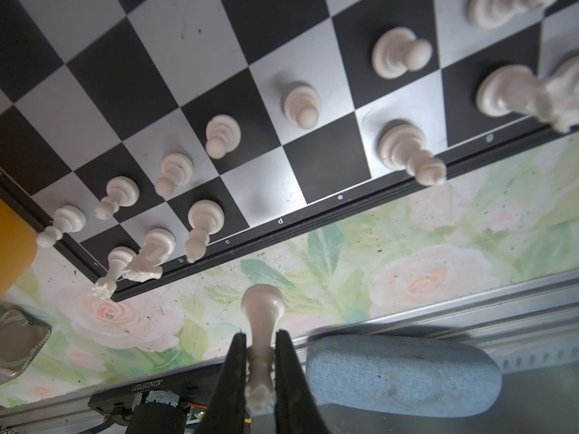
How much distance separates the camera from the board at column 186, row 75? No need to be exact. Reply in plain English.

I'd say 10 centimeters.

Which of these two is further from the camera: the spot at column 510, row 123, the spot at column 516, row 81? Reply in plain English.

The spot at column 510, row 123 lies farther out.

Tell me: the spot at column 432, row 308 or the spot at column 421, row 124, which is nearer the camera? Reply in plain English.

Should be the spot at column 421, row 124.

With the spot at column 365, row 100 as zero, what's the depth of the spot at column 127, row 229? No need to be exact. Reply in plain English.

3 centimeters behind.

What's the 3D distance the spot at column 421, row 124 to the spot at column 127, row 229? No need to be exact. Reply in plain English.

Looks like 17 centimeters.

Can you tell how far the spot at column 420, row 172 is from the camera? No need to be exact. Reply in plain English.

10 centimeters or so.

How long would a straight line from the spot at column 432, row 308 to the board at column 186, row 75 be? No need to be exact. Reply in plain English.

Just about 25 centimeters.

How far is the spot at column 365, row 100 away from the spot at column 510, row 123? No need to be exact. Reply in plain English.

It comes to 7 centimeters.

